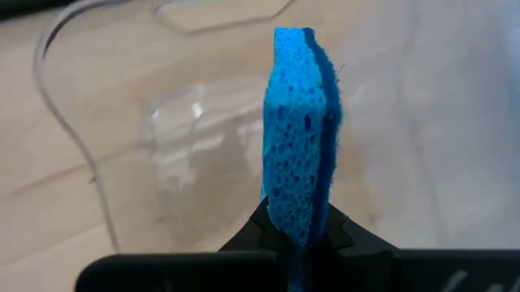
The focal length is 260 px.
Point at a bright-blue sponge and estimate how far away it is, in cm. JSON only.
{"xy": [302, 105], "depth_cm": 6.1}
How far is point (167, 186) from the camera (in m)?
0.205
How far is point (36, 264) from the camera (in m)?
0.181
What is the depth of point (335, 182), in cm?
23.5
